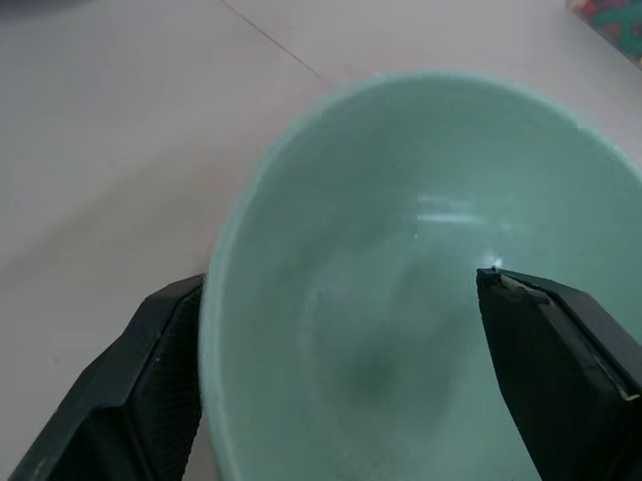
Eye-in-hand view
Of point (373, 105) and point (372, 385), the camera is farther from point (372, 385).
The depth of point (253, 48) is 0.18 m.
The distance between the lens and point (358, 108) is 0.08 m.
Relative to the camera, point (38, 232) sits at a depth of 0.12 m.
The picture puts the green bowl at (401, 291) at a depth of 0.12 m.
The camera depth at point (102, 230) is 0.13 m.
